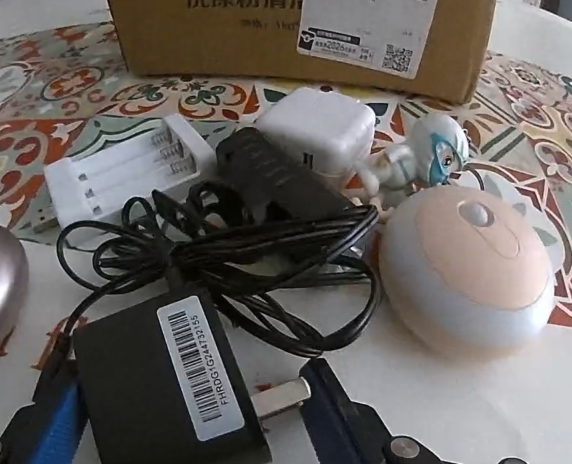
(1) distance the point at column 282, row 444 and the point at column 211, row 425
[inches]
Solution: Approx. 1.5 in.
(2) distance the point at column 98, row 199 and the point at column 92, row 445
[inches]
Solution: Approx. 4.1 in.
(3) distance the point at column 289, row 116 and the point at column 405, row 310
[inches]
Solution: Approx. 3.7 in.
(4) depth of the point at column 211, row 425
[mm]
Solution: Approx. 86 mm.
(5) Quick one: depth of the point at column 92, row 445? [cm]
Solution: Approx. 10.6 cm.
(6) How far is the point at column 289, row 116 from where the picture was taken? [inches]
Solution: Approx. 6.9 in.
